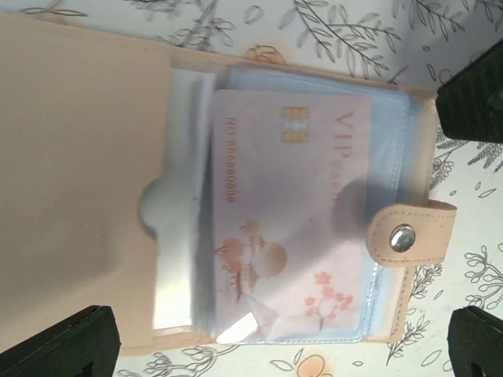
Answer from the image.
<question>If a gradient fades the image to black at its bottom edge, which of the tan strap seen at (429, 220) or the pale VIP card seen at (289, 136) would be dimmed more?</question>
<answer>The tan strap.</answer>
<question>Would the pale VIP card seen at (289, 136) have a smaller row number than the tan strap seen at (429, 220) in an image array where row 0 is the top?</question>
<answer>Yes.</answer>
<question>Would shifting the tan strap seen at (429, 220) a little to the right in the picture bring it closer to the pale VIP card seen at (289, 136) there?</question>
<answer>No.</answer>
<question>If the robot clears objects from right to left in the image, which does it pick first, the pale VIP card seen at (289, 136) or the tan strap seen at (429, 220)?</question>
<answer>The tan strap.</answer>
